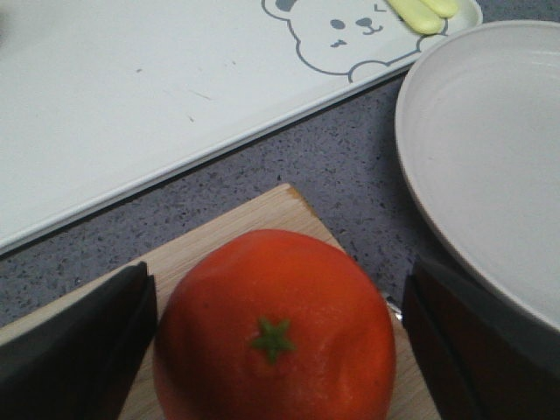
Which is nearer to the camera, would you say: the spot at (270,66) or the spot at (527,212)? the spot at (527,212)
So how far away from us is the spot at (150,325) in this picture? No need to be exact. about 109 mm
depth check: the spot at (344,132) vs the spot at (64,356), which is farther the spot at (344,132)
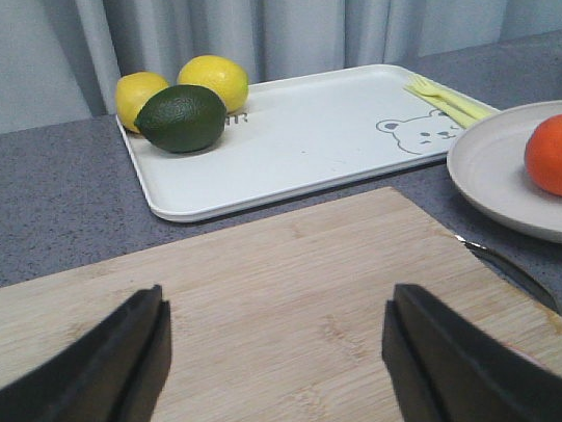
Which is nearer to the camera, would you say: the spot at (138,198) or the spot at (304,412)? the spot at (304,412)
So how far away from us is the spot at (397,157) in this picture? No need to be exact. about 486 mm
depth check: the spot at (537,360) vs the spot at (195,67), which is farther the spot at (195,67)
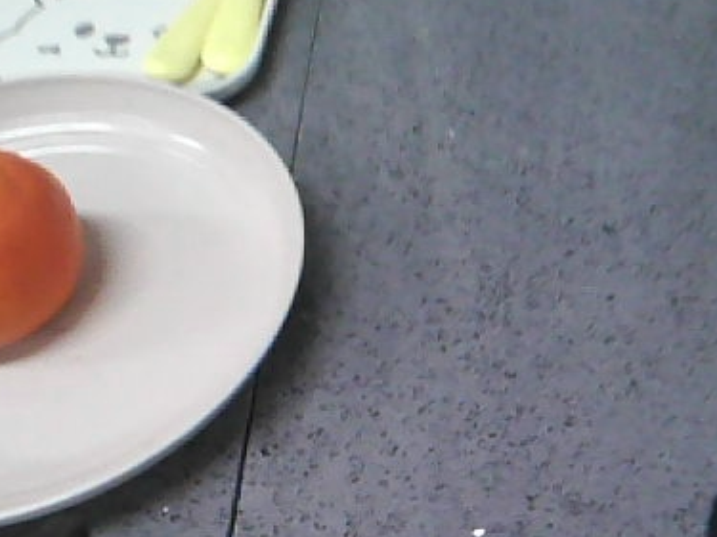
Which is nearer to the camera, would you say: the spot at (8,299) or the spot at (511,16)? the spot at (8,299)
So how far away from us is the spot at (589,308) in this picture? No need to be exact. about 325 mm
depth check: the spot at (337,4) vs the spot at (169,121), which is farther the spot at (337,4)
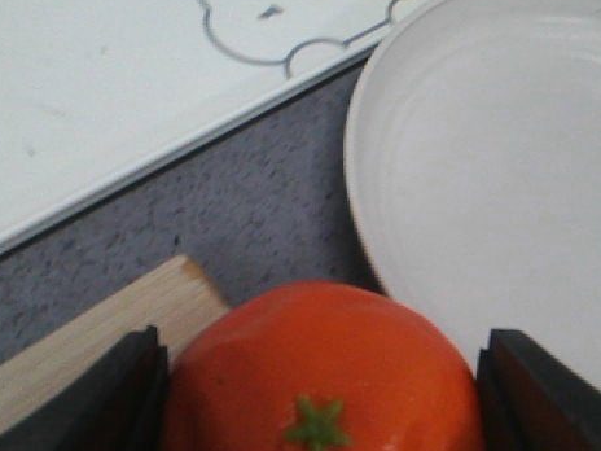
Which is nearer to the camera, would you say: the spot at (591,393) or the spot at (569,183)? the spot at (591,393)
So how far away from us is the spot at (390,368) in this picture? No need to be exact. about 100 mm
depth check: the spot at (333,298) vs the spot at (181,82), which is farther the spot at (181,82)
